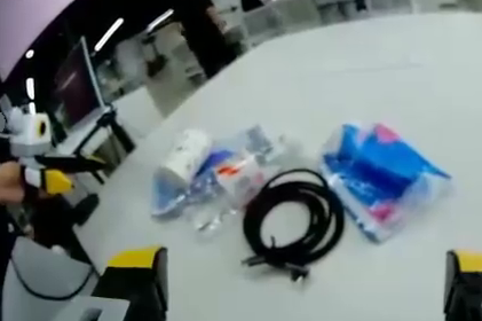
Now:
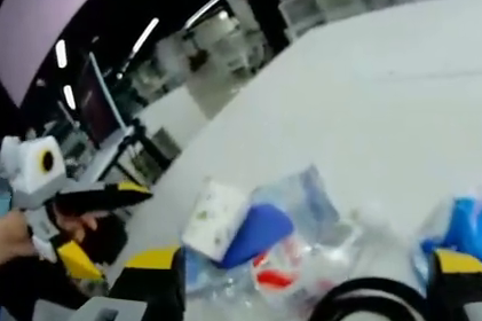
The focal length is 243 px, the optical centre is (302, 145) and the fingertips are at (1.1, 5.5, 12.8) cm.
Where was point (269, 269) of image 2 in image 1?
[225, 165]
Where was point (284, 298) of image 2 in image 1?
[233, 184]
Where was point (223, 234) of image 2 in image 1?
[192, 162]
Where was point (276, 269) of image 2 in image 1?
[229, 165]
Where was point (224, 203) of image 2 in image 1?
[195, 141]
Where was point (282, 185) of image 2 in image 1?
[234, 137]
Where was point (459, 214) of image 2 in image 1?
[346, 136]
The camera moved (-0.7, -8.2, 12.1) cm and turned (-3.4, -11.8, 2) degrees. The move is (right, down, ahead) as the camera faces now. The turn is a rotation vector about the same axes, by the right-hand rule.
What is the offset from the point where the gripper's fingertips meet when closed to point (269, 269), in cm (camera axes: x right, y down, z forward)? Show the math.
Same point in image 1: (225, 165)
Lens distortion: too large to triangulate
Depth by eye ≈ 16.2 cm
Right of the camera ≈ -2.4 cm
Down from the camera ≈ 9.2 cm
From the fingertips = (right, down, depth) - fingertips = (-2.4, 9.2, 16.2) - (1.1, 5.5, 12.8) = (-3.5, 3.7, 3.4) cm
Between the fingers? no
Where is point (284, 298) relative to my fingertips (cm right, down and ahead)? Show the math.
Same point in image 1: (233, 184)
Lens distortion: too large to triangulate
Depth by eye ≈ 15.1 cm
Right of the camera ≈ -1.3 cm
Down from the camera ≈ 11.1 cm
From the fingertips = (right, down, depth) - fingertips = (-1.3, 11.1, 15.1) - (1.1, 5.5, 12.8) = (-2.4, 5.6, 2.3) cm
Between the fingers? no
